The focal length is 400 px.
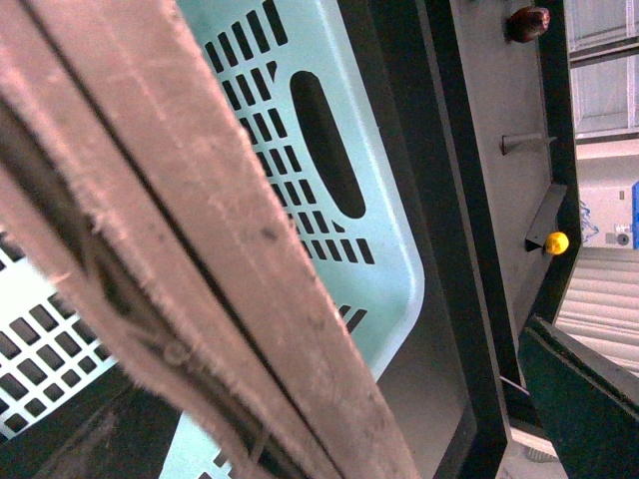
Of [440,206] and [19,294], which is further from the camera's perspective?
[440,206]

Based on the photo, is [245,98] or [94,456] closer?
[94,456]

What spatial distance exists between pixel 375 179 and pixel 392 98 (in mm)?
380

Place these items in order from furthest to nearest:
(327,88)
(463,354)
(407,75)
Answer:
(463,354) → (407,75) → (327,88)

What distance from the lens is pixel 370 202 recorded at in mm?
281

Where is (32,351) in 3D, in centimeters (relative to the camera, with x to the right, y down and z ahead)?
(-20.6, 7.7, 28.4)

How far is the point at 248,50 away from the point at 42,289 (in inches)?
8.93

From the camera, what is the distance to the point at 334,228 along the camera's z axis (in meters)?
0.326

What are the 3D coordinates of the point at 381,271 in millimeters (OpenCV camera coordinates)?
(50, 21, 316)

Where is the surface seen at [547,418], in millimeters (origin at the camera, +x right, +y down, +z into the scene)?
(51, 39, 88)

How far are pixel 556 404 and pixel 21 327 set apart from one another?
326 millimetres

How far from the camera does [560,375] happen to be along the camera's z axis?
3.28 inches

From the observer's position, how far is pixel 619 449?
0.072 meters

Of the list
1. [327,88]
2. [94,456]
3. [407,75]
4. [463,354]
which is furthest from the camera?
[463,354]

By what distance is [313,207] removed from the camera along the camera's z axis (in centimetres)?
33.2

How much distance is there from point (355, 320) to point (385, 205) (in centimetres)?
12.1

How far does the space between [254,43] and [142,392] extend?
0.848 ft

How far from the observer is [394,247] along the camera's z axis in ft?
0.963

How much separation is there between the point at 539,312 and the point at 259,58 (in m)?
1.233

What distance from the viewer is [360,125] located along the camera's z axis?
25.0 cm

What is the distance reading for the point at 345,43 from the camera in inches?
9.37

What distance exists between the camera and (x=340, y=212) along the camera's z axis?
12.27 inches
